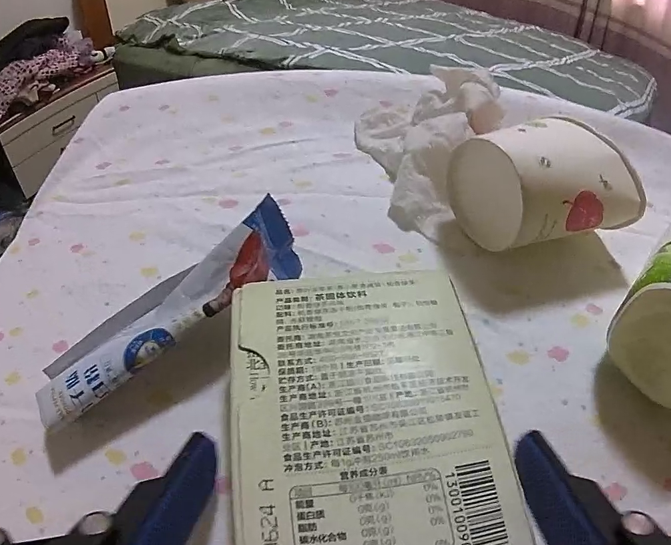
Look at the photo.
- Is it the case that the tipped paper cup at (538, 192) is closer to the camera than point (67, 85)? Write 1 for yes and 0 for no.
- 1
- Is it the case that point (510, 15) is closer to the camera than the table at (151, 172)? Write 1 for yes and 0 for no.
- 0
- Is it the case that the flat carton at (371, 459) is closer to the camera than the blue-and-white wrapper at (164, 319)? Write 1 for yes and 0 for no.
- 1
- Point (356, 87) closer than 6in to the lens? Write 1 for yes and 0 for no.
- 0
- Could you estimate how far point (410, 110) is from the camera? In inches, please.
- About 10.8in
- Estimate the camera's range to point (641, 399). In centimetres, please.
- About 13.2cm
